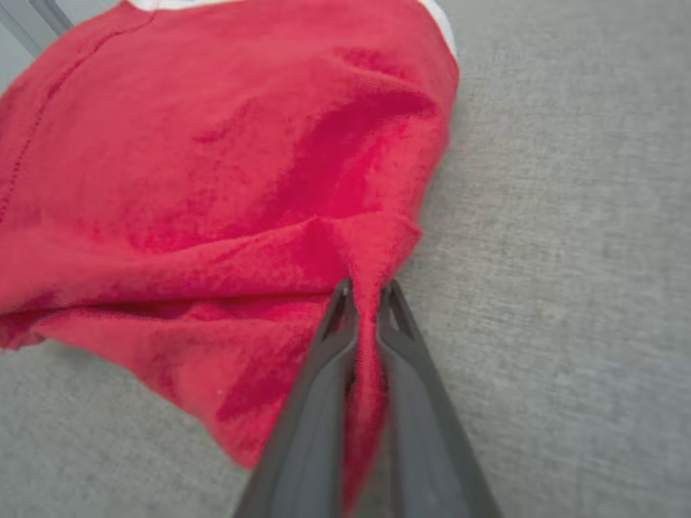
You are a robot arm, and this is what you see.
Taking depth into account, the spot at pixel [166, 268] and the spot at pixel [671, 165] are 16.4 centimetres apart.
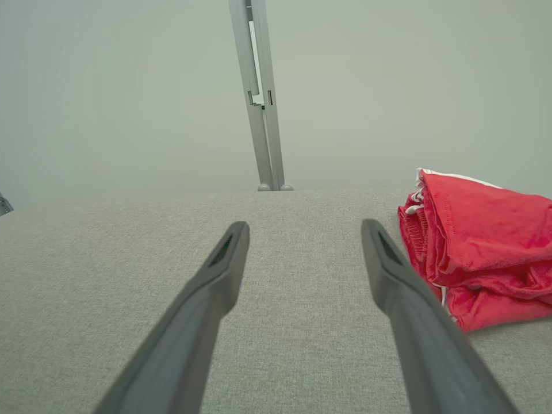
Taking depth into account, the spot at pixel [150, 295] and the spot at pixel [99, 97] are 71.5 centimetres apart.
